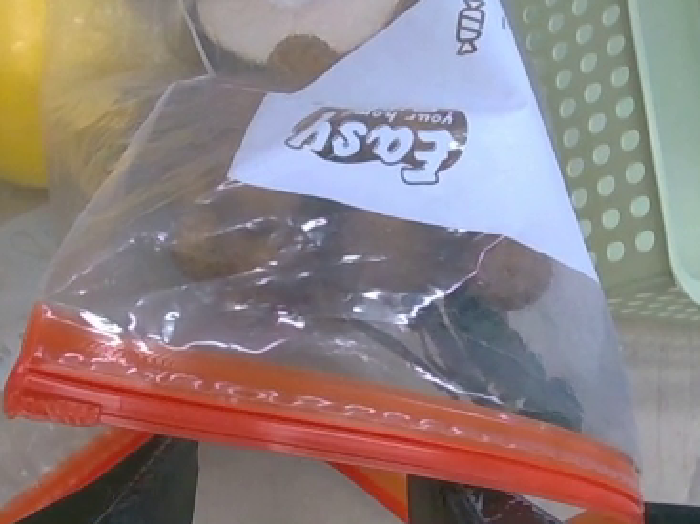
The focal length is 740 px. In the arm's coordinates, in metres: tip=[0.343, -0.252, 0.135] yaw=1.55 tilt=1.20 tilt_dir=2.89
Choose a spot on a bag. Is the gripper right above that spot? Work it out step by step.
Bag: at (325, 262)
Spot straight below the gripper: (300, 436)
Error right in the image: about -0.015 m (as if seen from straight overhead; perspective puts the point's pixel right of the landing spot)
Error up in the image: about 0.022 m
Image right, in the arm's axes = (cos(yaw), sin(yaw)) = (cos(1.55), sin(1.55)) = (0.021, 1.000)
Image up, in the arm's axes = (-sin(yaw), cos(yaw)) = (-1.000, 0.021)
Move = error right * image right + error up * image up = -0.015 * (0.021, 1.000) + 0.022 * (-1.000, 0.021) = (-0.022, -0.015) m
Target = tip + move = (0.343, -0.252) + (-0.022, -0.015) = (0.321, -0.267) m
Length of the move = sqrt((-0.022)^2 + (-0.015)^2) = 0.027 m
Lined up (within 0.02 m)? 0.027 >= 0.02, so no
